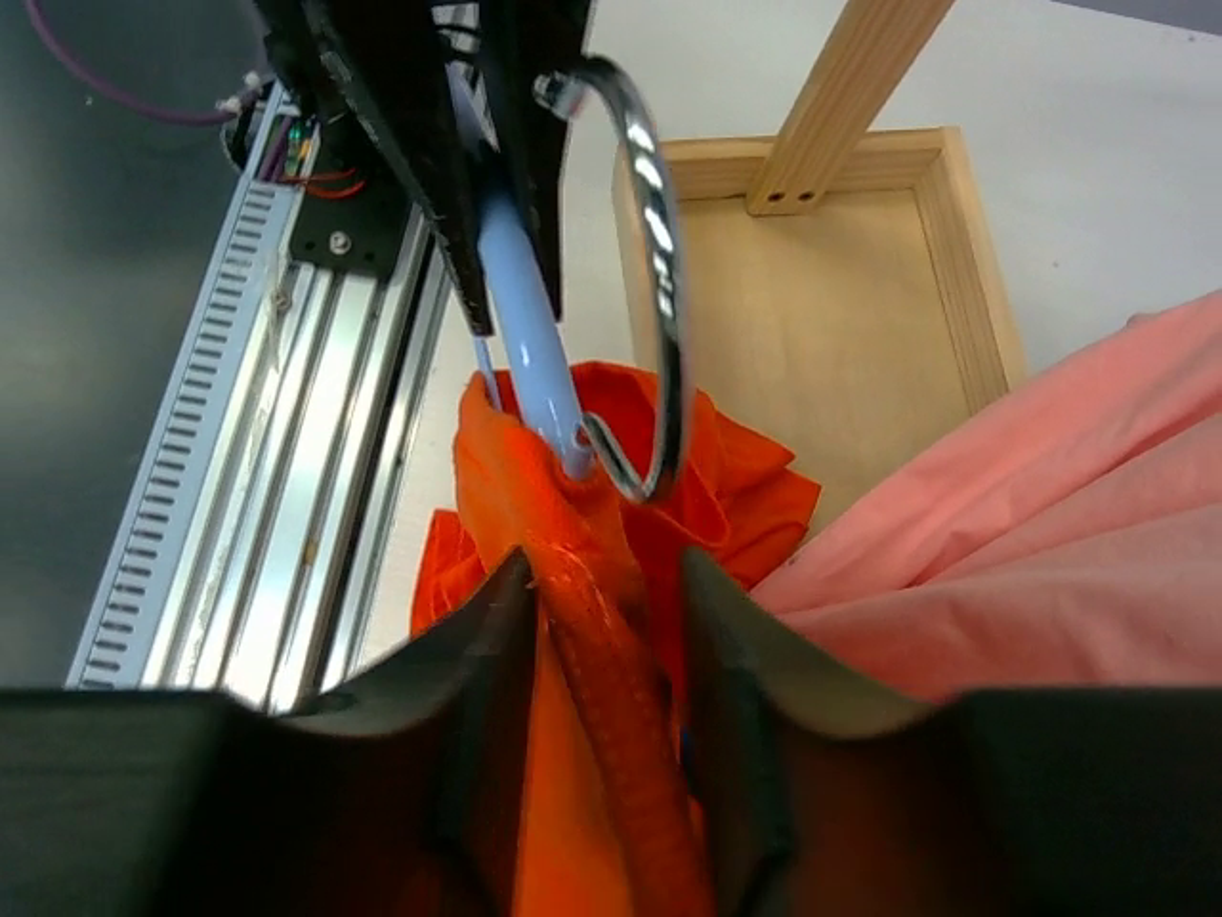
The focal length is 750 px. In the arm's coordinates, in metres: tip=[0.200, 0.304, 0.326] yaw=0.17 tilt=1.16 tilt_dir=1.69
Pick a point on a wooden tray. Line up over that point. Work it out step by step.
Wooden tray: pixel (821, 325)
Where the gripper would land: (609, 564)
Error right in the image ≈ 0.177 m
Error up in the image ≈ 0.213 m
Image right, in the arm's axes = (cos(yaw), sin(yaw)) = (cos(0.17), sin(0.17)) = (0.986, 0.169)
Image up, in the arm's axes = (-sin(yaw), cos(yaw)) = (-0.169, 0.986)
Move = error right · image right + error up · image up = 0.177 · (0.986, 0.169) + 0.213 · (-0.169, 0.986) = (0.139, 0.240) m
New position = tip + move = (0.200, 0.304) + (0.139, 0.240) = (0.339, 0.544) m
Length of the move = √(0.139² + 0.240²) = 0.277 m
Already lined up (within 0.02 m)? 0.277 ≥ 0.02, so no
